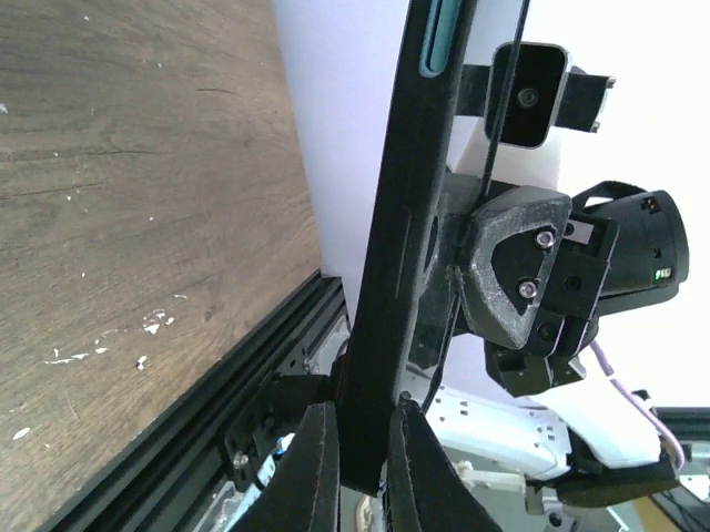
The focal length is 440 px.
Input: What is the distance between the camera and pixel (260,410)? In inches, please. Format: JSON
Output: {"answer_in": 17.5}
Input: Measure pixel (121,204) to pixel (392,246), straight line. In inches, please. Format: JSON
Output: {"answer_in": 11.8}
Input: Pixel (600,33) vs pixel (392,246): is the first one nearer the camera? Format: JSON
Output: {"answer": false}
